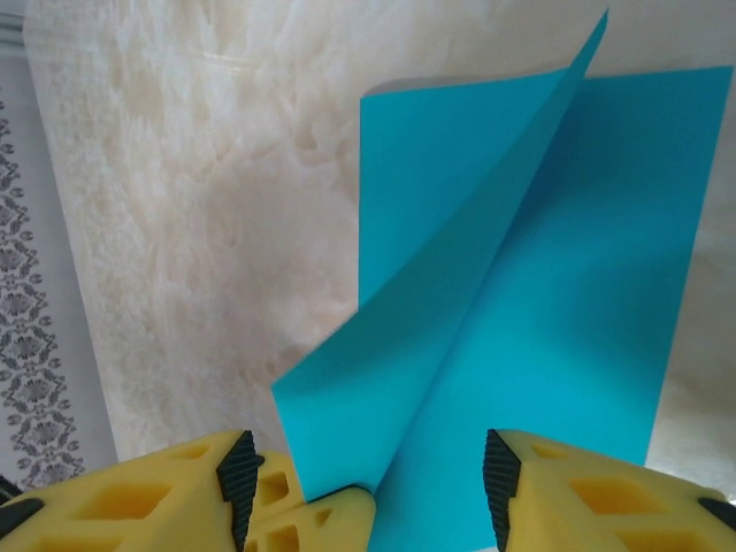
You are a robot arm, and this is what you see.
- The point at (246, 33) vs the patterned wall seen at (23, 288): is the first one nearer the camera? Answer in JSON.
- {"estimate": true}
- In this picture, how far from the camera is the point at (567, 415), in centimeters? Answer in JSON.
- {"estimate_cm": 11.4}
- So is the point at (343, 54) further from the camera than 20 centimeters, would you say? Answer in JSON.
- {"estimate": false}
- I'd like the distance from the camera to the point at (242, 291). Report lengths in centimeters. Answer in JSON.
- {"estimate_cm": 24.0}
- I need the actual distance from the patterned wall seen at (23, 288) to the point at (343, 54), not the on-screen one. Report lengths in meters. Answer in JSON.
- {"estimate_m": 0.651}
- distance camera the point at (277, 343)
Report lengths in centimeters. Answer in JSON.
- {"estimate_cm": 22.2}
